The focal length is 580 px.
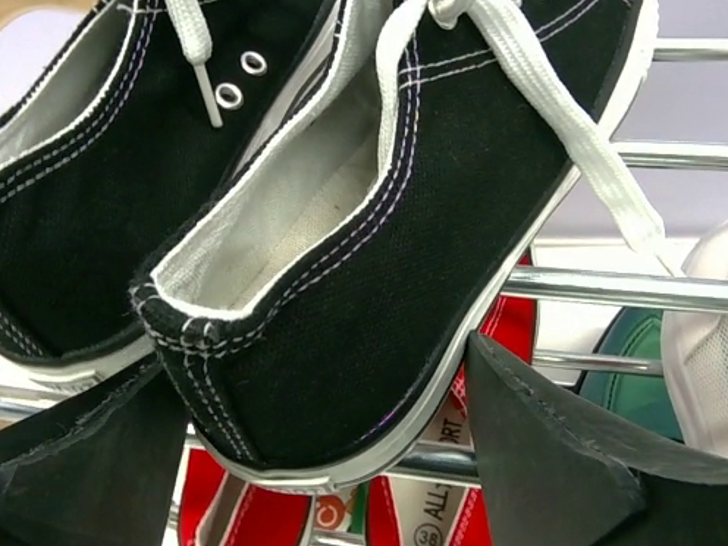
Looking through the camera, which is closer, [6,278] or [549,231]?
[6,278]

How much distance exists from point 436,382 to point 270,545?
0.151m

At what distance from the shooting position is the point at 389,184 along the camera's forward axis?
0.389 feet

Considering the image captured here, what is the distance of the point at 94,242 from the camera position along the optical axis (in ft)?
0.428

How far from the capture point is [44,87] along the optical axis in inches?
5.27

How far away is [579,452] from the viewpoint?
7.6 cm

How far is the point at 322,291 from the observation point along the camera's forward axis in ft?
0.363

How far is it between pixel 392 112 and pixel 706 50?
176mm

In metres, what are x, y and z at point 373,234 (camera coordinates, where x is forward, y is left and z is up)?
(0.116, -0.002, 0.008)

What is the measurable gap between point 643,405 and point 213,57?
0.374m

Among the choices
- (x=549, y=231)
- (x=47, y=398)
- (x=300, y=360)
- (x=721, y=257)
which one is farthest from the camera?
(x=549, y=231)

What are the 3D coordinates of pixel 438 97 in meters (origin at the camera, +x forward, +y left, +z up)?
(0.127, -0.016, 0.038)

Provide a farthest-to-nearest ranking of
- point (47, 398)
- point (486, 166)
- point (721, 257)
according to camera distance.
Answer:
point (721, 257)
point (47, 398)
point (486, 166)

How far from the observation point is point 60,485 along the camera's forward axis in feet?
0.257

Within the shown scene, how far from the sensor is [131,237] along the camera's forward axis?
13.9 centimetres

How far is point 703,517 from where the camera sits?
0.161 feet

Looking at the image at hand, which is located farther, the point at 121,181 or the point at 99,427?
the point at 121,181

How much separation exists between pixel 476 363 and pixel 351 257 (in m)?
0.042

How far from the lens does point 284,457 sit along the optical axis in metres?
0.120

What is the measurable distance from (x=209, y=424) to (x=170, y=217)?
0.061 metres

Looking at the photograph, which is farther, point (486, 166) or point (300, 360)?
point (486, 166)

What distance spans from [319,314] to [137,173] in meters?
0.064

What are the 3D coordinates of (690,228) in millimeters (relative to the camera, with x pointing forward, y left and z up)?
(609, -340, 47)
